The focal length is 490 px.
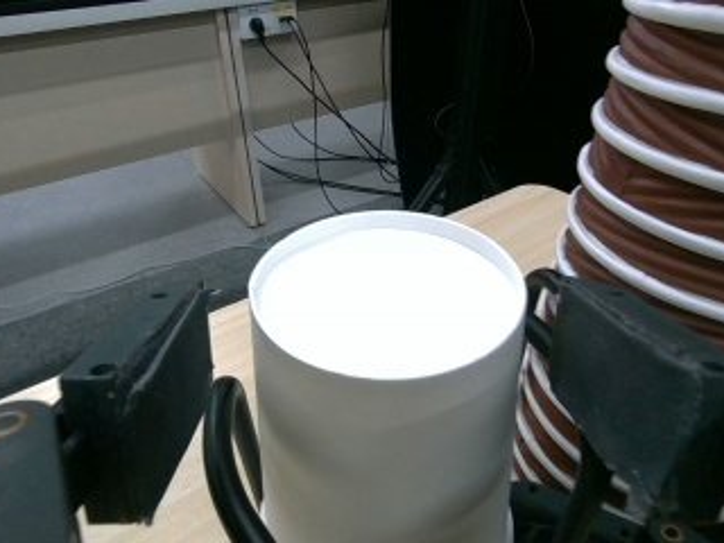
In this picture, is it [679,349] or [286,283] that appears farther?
[286,283]

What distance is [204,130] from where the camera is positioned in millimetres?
1374

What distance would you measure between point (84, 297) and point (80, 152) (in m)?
0.425

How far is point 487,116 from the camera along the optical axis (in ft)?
4.074

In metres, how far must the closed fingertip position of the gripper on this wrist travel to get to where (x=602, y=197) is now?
0.062

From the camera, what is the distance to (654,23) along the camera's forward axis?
108 millimetres

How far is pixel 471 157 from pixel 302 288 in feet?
4.150

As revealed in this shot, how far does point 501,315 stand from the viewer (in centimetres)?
8.9

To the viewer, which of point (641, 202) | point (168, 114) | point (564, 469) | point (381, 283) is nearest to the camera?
point (381, 283)

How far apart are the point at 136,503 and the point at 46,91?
135.3cm

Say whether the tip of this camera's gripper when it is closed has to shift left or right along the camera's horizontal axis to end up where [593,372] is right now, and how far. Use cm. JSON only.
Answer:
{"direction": "right", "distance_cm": 3.4}

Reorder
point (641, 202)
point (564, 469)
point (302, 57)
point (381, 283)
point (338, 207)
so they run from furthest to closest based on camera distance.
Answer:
1. point (338, 207)
2. point (302, 57)
3. point (564, 469)
4. point (641, 202)
5. point (381, 283)

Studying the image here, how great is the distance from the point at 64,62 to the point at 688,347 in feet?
4.510

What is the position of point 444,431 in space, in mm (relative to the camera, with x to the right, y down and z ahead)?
(14, 27, 82)

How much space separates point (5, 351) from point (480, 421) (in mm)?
1481

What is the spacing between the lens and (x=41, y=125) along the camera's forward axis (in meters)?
1.148

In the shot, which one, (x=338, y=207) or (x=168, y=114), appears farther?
(x=338, y=207)

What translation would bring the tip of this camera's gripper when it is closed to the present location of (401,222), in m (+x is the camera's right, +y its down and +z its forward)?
(0.004, -0.018, 0.008)

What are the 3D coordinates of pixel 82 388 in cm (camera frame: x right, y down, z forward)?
(-3.7, 1.5, 6.3)

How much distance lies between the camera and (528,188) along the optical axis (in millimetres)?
486

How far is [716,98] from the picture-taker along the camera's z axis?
9.8 cm

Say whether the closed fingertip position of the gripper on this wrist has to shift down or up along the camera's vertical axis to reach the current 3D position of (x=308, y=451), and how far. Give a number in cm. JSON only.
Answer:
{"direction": "down", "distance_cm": 2.6}

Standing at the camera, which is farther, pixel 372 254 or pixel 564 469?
pixel 564 469

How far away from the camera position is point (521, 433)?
184 millimetres

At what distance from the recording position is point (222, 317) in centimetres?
32.6

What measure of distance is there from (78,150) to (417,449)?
139.4 cm

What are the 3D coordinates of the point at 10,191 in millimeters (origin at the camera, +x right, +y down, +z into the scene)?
(-882, -201, 1182)
